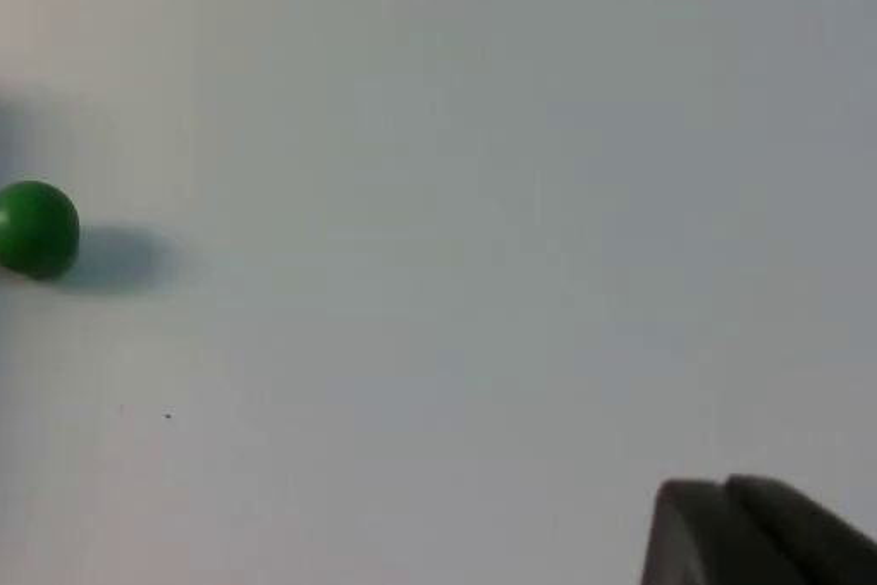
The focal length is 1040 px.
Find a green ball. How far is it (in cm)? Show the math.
Pixel: (31, 231)
Endpoints: (30, 181), (30, 279)
Size in the image = 279 − 181 = 98 px
Physical size ≈ 4.4 cm
Depth = focal length × physical size ÷ size in the image = 1040 × 4.4 ÷ 98 = 46.7 cm
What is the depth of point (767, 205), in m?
0.53
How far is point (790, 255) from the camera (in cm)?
50.2
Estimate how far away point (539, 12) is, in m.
0.64
